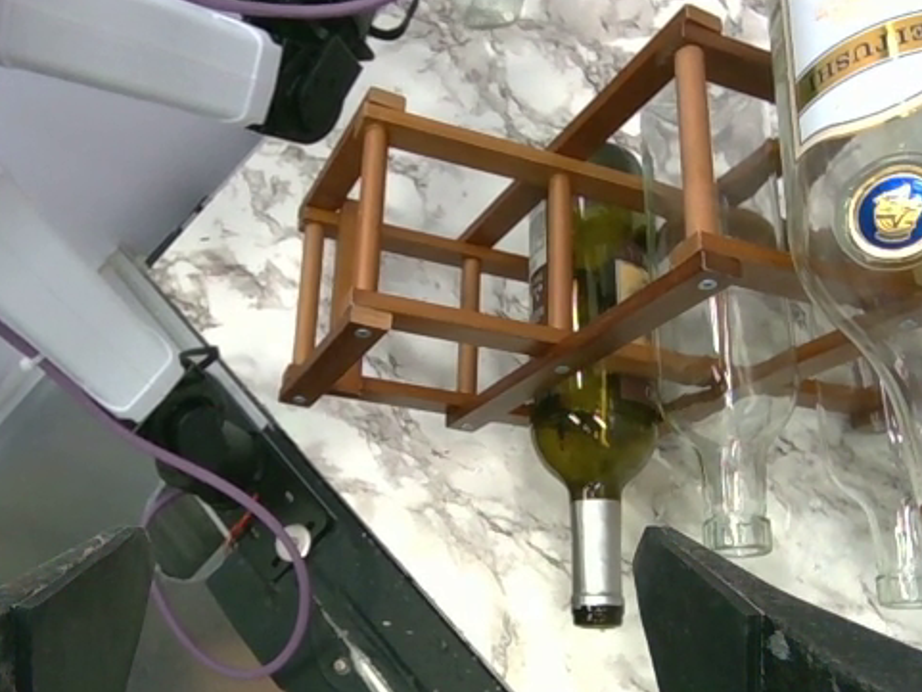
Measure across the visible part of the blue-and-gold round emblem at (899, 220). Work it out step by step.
Real size ≈ 3.1 cm
Edge pixels: (899, 165), (899, 261)
Size in the image = 261 − 165 = 96 px
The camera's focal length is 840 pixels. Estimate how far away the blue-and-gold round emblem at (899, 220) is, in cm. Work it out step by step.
Depth = focal length × real size ÷ size in the image = 840 × 3.1 ÷ 96 = 27.1 cm
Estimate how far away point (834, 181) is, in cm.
28.6
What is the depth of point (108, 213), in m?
0.79
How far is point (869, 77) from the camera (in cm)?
28.3
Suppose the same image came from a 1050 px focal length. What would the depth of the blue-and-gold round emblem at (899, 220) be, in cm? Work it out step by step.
Depth = focal length × real size ÷ size in the image = 1050 × 3.1 ÷ 96 = 33.9 cm
